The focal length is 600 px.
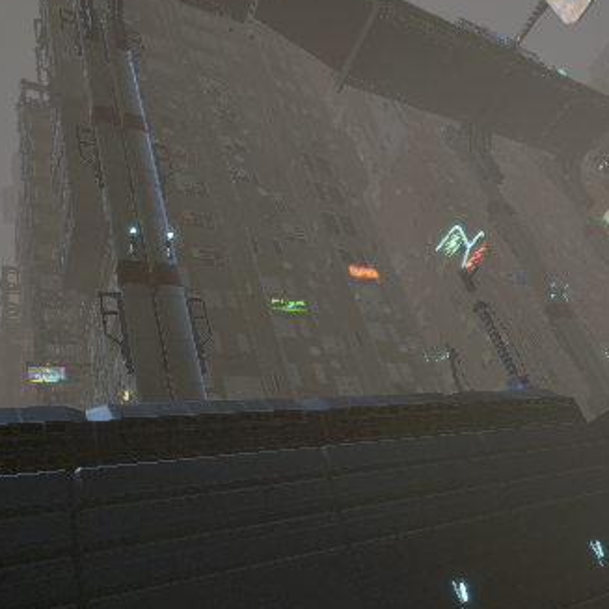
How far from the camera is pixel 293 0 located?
36.9 metres

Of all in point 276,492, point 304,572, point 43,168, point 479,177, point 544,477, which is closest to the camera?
point 304,572

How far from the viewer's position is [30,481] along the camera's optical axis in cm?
1305

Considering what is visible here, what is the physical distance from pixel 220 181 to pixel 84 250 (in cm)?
920

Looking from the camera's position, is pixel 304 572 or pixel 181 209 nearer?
pixel 304 572

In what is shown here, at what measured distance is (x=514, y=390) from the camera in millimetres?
22822

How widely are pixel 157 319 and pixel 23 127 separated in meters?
38.5

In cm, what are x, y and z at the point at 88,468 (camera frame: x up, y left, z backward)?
(-361, 457, -1368)

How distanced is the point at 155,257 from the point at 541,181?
5207 cm

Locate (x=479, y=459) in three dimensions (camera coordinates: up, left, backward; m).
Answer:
(-4.98, -5.65, -18.21)

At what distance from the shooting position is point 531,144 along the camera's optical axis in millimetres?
47957

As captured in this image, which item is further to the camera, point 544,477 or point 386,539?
point 544,477

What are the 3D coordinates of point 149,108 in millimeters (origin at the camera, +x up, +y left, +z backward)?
(11765, 9012, -40052)

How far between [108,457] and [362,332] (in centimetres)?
2197

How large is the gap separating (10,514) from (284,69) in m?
44.9

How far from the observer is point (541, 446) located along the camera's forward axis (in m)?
19.8

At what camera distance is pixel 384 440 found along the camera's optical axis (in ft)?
56.7

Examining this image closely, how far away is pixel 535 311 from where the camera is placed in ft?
153

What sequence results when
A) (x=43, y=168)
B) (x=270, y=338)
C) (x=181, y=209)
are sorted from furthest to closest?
(x=43, y=168)
(x=181, y=209)
(x=270, y=338)

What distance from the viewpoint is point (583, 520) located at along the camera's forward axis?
18426 mm

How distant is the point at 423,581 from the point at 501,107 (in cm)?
3642

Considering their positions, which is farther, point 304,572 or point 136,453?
point 136,453

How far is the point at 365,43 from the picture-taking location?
37.2m
